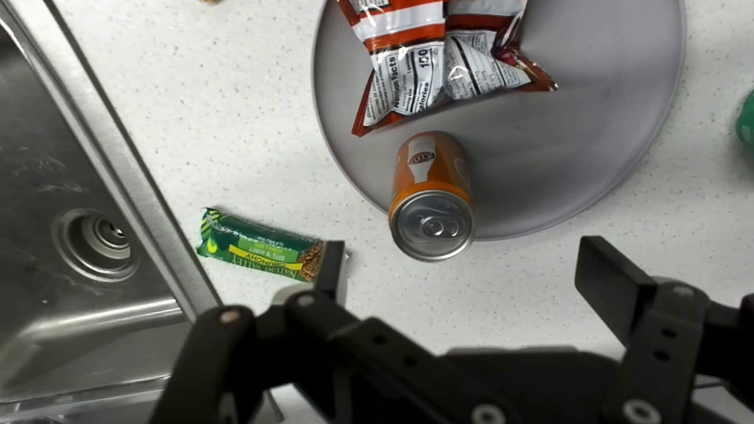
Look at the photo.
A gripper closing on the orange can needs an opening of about 4.9 centimeters.
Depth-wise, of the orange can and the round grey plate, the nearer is the orange can.
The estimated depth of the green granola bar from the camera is 37.7 centimeters.
